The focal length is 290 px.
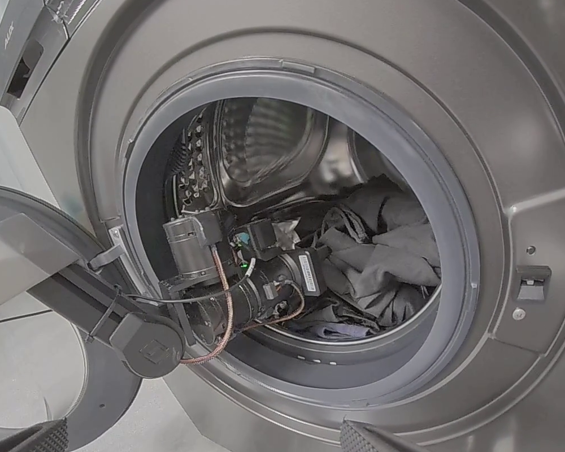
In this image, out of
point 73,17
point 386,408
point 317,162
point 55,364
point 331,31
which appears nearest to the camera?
point 331,31

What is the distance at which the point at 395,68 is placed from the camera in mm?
143

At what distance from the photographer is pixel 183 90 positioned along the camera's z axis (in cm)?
19.0

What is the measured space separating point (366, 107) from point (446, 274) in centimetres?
10.5

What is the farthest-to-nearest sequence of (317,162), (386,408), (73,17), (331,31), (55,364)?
(317,162) → (55,364) → (386,408) → (73,17) → (331,31)

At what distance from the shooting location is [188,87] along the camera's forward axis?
18.7 cm

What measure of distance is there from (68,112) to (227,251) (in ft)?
0.713

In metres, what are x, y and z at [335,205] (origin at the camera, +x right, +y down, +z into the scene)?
(0.078, -0.031, 0.441)

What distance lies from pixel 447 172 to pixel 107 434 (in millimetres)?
911

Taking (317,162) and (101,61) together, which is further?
(317,162)

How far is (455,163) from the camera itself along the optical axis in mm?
150

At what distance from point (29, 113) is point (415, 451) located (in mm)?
447

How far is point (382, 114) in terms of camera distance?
153mm

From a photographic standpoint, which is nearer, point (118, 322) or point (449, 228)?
point (449, 228)

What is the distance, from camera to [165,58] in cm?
18.6

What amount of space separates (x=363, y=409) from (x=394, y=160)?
23.7 centimetres

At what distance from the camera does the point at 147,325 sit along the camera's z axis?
0.204 m

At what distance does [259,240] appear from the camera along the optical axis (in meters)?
0.291

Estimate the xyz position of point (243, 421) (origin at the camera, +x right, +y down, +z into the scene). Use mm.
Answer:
(-45, 298, 389)

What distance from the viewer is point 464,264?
16.5 cm

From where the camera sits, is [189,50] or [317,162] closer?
[189,50]

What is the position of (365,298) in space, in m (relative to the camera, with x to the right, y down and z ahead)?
(0.097, 0.079, 0.334)

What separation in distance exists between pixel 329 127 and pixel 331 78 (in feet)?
0.970
